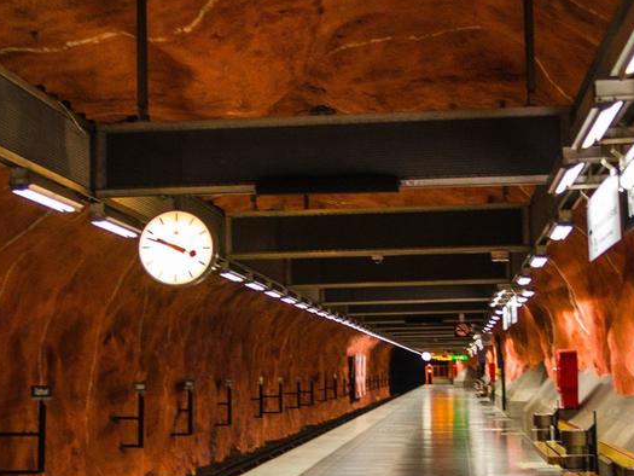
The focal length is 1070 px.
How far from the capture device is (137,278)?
15.1 meters

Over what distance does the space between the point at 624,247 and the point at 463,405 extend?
3123 centimetres

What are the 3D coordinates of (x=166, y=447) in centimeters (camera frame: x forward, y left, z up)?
(1842, 259, -359)

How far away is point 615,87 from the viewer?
539cm

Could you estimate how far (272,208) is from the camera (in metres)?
15.8

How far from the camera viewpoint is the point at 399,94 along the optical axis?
11537 millimetres

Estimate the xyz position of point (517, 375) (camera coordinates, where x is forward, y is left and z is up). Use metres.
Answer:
(41.48, -7.77, -5.30)

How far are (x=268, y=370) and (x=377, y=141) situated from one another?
21225mm

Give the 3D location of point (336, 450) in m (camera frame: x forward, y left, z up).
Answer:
(22.60, -0.41, -4.46)

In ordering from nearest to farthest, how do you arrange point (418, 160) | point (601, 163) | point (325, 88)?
point (601, 163), point (418, 160), point (325, 88)

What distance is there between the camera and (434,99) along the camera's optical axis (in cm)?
1175

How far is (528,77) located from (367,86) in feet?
11.4

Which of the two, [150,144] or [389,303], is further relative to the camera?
[389,303]

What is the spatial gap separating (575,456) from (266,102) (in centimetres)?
582

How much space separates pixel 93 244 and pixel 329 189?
4938mm

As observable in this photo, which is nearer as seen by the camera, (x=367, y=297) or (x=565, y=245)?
(x=565, y=245)

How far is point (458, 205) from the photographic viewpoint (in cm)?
1488

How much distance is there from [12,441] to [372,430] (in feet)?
61.1

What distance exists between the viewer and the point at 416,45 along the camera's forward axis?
9.99 metres

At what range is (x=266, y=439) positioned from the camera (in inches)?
1156

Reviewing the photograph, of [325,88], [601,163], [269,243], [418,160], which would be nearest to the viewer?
[601,163]

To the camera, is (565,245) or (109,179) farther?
(565,245)

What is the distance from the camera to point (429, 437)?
25.0 meters
